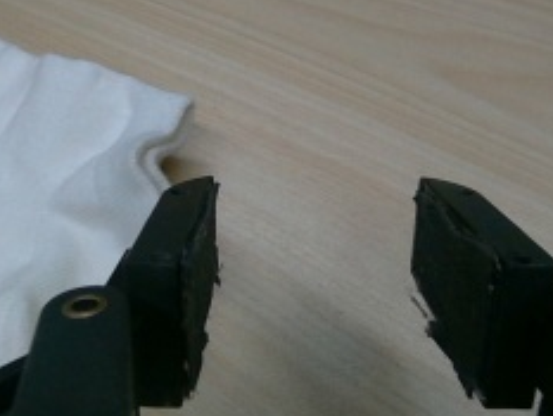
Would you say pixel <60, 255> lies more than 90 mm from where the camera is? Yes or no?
yes

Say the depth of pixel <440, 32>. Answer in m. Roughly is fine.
From where the picture was taken, pixel <440, 32> is about 0.19 m away.

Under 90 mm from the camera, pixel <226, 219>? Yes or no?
no

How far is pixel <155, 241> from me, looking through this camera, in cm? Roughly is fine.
The estimated depth of pixel <155, 241> from the camera is 7 cm.

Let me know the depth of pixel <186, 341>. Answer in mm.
In this image, the depth of pixel <186, 341> is roughly 72 mm.

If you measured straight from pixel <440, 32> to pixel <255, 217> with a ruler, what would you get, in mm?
The actual distance between pixel <440, 32> and pixel <255, 217> is close to 102 mm.

